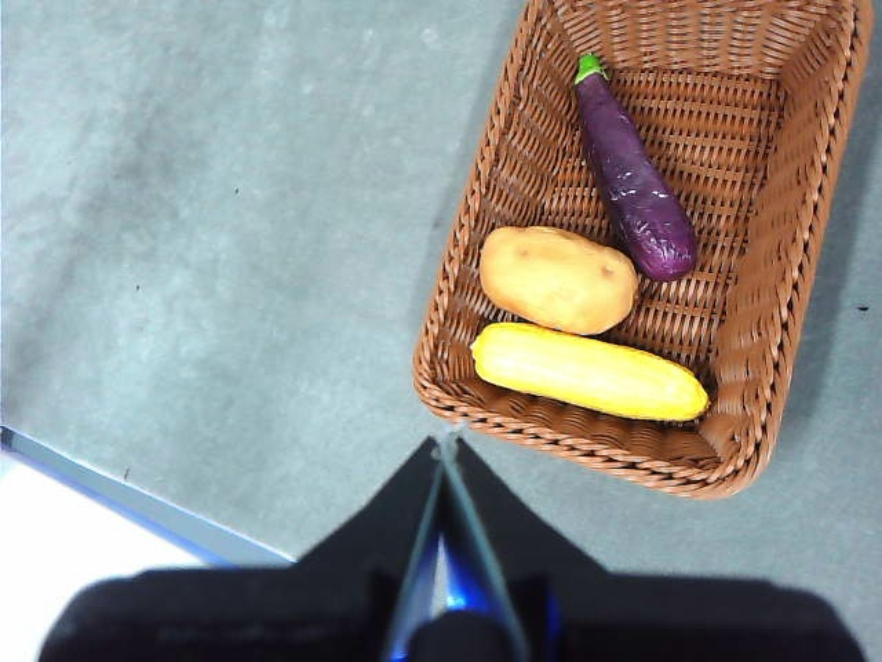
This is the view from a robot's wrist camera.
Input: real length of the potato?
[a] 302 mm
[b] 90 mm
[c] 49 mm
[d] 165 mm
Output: b
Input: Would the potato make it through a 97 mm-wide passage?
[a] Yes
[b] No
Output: a
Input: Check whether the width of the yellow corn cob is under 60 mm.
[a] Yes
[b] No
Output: a
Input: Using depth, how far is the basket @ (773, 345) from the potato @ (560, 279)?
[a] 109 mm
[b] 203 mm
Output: a
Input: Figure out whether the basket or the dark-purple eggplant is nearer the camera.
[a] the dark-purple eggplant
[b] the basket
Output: b
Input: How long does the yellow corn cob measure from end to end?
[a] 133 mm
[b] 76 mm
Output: a
